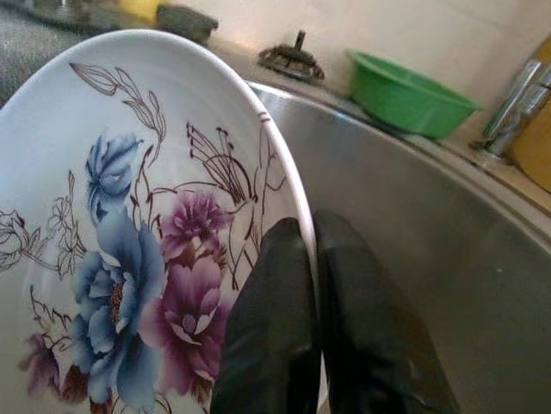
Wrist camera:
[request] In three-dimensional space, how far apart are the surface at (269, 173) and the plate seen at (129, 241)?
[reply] About 75 mm
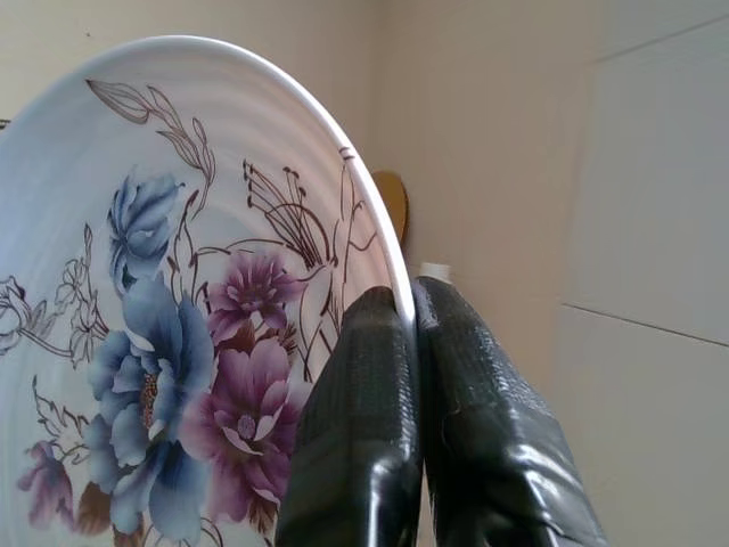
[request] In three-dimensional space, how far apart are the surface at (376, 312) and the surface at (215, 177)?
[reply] About 89 mm
